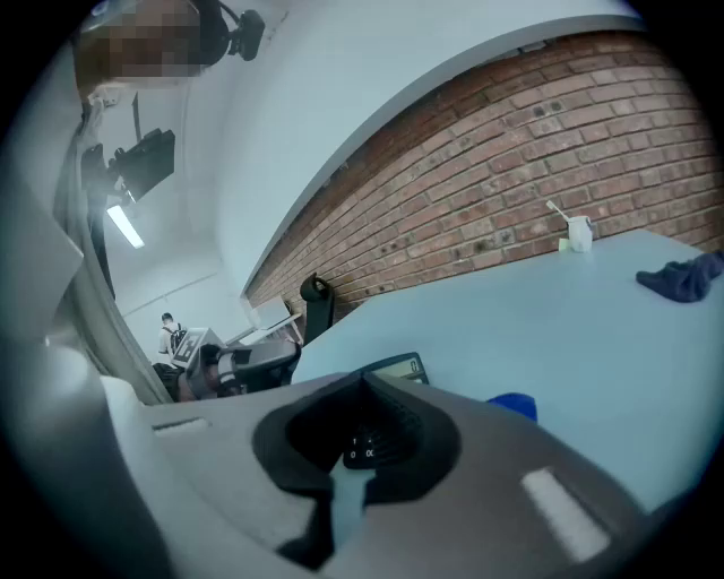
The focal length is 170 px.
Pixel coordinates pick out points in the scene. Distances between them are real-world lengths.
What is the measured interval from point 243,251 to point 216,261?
6.145 feet

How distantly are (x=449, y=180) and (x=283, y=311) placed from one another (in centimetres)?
178.9

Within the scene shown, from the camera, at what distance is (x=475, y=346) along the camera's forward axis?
0.879 feet

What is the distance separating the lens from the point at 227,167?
1340 millimetres

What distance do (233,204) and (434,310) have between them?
7.257ft

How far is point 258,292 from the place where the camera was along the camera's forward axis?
2.484 metres

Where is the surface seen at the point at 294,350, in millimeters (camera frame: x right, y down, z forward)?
(-86, 76, 202)

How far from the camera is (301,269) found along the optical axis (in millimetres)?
1373

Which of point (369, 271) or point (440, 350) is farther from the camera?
point (369, 271)

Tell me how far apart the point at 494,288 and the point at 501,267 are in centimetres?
17.4

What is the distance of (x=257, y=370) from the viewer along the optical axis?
18.7 cm

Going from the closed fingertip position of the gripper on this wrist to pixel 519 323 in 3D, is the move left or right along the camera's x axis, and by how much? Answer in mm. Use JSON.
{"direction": "right", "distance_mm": 298}

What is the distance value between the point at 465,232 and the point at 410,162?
13.84 inches

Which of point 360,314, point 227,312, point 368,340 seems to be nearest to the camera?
point 368,340

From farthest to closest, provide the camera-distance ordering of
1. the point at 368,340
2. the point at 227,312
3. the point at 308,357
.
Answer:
the point at 227,312 > the point at 308,357 > the point at 368,340

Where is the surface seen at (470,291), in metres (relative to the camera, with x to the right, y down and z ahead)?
(0.327, 0.002, 0.476)

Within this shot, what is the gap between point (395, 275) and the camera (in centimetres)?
84.0

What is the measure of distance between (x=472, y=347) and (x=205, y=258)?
4.209 meters

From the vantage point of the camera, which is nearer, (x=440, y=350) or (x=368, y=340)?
(x=440, y=350)

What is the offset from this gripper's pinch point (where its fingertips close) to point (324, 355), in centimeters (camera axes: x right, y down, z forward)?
(-11.7, 15.5, 41.3)

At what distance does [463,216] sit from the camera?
0.547m

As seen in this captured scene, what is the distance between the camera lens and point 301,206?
3.196ft

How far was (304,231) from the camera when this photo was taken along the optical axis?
1.145 m

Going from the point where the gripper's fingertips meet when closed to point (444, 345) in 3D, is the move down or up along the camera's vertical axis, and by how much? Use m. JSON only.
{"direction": "down", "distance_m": 0.057}

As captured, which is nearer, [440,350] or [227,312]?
[440,350]

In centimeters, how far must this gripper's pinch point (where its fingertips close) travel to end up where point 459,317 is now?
36.3

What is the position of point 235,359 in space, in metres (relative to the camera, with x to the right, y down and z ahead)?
(-0.167, 0.090, 0.186)
